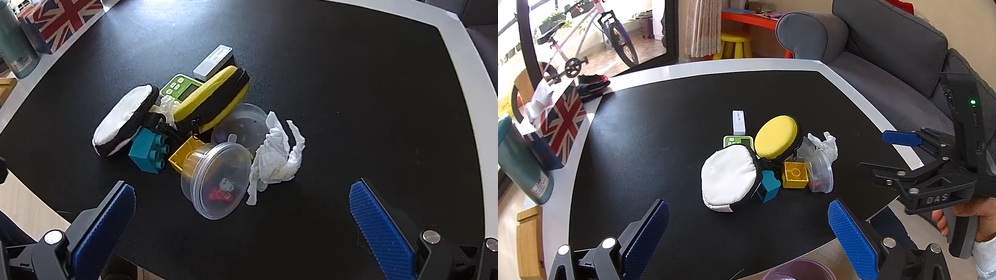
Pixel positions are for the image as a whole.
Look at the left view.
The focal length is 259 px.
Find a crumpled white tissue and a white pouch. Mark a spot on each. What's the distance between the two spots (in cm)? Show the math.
Crumpled white tissue: pixel (273, 160), depth ≈ 18.9 cm
White pouch: pixel (123, 124), depth ≈ 21.0 cm
Offset across the image ≈ 13.0 cm
Depth offset = 21.0 − 18.9 = 2.1 cm
Total distance = √(offset across the image² + depth offset²) = √(13.0² + 2.1²) = 13.2 cm
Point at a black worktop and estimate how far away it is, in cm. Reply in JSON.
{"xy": [326, 58], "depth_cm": 30.8}
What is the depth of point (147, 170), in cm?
22.7
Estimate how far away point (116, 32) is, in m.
0.41
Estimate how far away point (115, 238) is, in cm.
8.7
